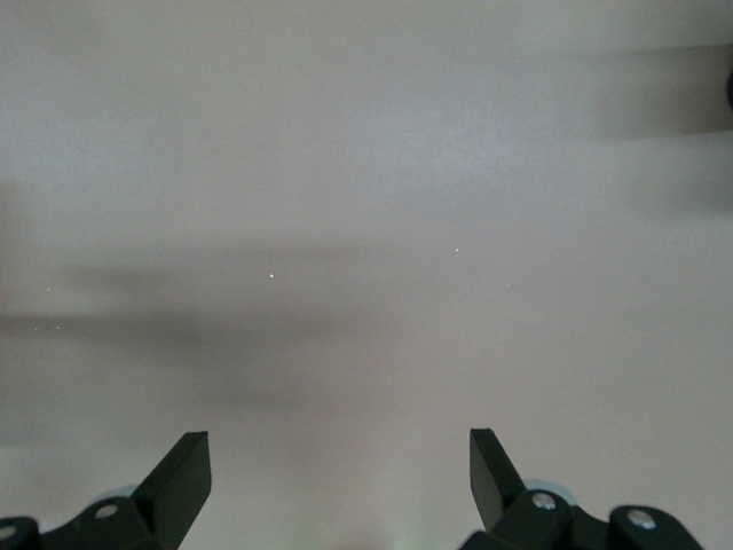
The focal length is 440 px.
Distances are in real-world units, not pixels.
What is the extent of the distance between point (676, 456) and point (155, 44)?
887mm

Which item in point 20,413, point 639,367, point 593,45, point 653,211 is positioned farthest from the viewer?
point 20,413

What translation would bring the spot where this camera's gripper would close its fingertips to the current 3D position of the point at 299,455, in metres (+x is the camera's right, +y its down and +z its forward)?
(-0.091, 0.201, 0.481)

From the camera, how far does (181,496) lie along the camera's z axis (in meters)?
0.129

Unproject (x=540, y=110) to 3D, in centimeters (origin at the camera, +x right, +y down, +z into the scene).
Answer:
(20.8, -20.3, 53.8)

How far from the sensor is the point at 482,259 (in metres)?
0.578

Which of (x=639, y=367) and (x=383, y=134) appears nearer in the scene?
(x=383, y=134)

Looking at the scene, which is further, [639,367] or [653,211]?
[639,367]

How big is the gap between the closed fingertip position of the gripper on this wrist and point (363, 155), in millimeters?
446

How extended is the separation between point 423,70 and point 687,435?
0.613 meters

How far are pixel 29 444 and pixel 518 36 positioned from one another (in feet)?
2.891

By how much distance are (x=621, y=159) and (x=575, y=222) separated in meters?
0.093

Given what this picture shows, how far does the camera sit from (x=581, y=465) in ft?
2.072

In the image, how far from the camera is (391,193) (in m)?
0.565

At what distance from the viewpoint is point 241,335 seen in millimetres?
610

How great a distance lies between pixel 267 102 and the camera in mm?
547

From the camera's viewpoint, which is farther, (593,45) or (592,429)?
(592,429)

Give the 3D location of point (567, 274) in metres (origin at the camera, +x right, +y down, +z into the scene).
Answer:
(0.259, -0.003, 0.577)

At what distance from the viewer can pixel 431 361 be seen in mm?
608

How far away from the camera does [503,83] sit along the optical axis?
1.749ft

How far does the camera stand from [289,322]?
604 mm

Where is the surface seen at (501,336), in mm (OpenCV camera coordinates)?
(178, 80, 597)

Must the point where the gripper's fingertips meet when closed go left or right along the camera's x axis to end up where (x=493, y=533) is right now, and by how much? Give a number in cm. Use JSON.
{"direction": "right", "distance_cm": 3.5}

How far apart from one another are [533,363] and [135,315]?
551mm

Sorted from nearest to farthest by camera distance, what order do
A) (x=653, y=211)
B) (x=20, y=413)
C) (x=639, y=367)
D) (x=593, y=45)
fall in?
(x=593, y=45), (x=653, y=211), (x=639, y=367), (x=20, y=413)

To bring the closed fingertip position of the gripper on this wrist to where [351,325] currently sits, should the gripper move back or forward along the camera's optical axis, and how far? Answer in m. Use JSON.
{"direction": "forward", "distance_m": 0.438}

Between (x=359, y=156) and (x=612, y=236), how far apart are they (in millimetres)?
340
